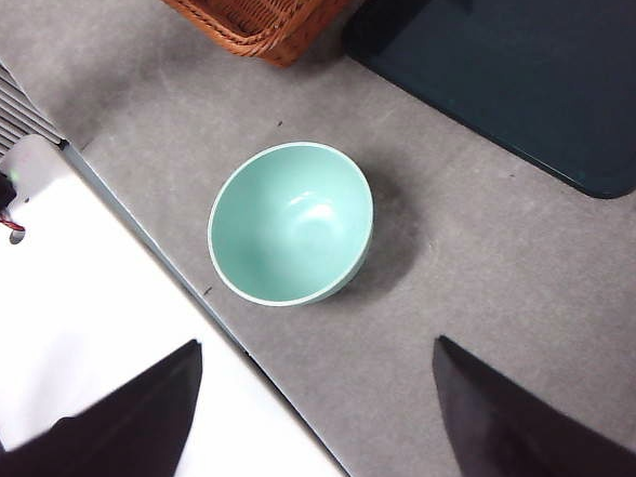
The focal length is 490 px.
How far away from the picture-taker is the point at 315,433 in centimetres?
34.2

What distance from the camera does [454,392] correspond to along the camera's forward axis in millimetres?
106

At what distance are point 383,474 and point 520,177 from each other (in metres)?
0.222

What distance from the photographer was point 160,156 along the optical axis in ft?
1.512

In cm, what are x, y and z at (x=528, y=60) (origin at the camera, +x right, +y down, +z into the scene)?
(16.0, -13.6, 37.3)

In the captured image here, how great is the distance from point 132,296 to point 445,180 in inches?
10.81

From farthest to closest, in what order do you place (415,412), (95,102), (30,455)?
1. (95,102)
2. (415,412)
3. (30,455)

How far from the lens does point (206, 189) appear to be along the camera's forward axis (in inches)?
17.02

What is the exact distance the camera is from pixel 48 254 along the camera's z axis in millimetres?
460

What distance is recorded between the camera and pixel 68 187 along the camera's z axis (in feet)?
1.578

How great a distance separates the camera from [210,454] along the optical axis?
350 millimetres

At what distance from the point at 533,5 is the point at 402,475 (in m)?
0.362

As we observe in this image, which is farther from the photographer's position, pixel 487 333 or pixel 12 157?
pixel 12 157

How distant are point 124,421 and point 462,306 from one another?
281 millimetres

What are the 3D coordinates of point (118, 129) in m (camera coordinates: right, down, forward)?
(-0.200, -0.110, 0.489)

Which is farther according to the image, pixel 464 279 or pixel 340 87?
pixel 340 87

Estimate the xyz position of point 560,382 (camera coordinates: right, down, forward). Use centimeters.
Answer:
(14.8, 8.8, 29.9)

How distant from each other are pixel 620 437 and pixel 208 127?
0.392 metres

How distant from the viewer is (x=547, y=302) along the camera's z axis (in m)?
0.316

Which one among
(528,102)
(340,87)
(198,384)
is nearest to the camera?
(198,384)

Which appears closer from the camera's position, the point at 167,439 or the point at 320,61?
the point at 167,439

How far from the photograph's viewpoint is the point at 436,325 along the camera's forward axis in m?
0.333

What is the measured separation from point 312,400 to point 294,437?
27mm
